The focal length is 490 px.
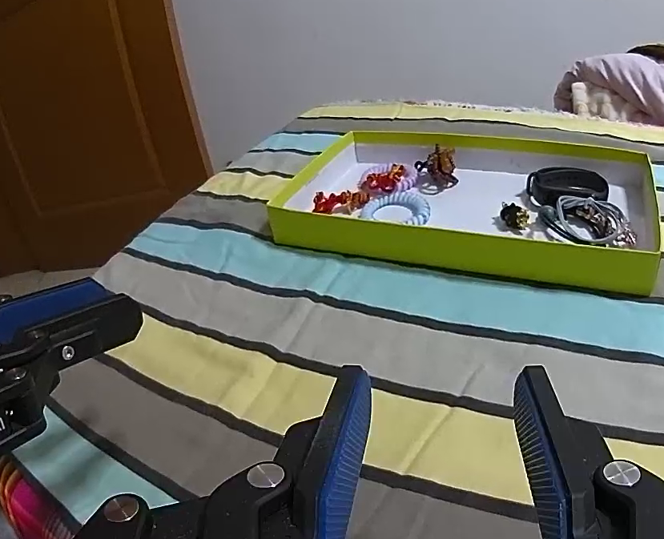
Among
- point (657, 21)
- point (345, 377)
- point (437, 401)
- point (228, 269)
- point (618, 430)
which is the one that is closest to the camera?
point (345, 377)

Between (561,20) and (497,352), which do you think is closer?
(497,352)

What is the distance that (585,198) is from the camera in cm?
33.1

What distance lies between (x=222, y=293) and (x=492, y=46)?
4.225 ft

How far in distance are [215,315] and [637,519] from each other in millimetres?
306

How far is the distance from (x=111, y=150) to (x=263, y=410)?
3.859 feet

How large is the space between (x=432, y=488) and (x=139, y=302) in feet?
0.865

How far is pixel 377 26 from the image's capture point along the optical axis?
1.296m

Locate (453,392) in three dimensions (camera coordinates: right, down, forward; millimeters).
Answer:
(62, 65, 245)

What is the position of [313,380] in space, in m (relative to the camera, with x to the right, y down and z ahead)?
(-0.012, 0.062, 0.273)

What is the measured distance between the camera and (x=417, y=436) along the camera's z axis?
0.752 ft

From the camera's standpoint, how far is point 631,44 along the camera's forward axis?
4.071ft

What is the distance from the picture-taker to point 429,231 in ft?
1.021

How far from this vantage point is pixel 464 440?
221 millimetres

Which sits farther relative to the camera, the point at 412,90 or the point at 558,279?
the point at 412,90

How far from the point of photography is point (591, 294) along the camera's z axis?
27.6 centimetres

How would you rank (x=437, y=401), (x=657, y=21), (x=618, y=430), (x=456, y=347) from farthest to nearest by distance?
(x=657, y=21), (x=456, y=347), (x=437, y=401), (x=618, y=430)

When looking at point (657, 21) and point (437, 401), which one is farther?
point (657, 21)

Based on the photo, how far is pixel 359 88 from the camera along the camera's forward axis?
1413mm

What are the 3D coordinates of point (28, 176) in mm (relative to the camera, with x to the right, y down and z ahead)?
(-965, -270, 1309)

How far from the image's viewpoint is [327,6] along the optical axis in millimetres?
1268

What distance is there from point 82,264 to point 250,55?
0.851 meters

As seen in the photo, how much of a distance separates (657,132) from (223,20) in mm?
1254
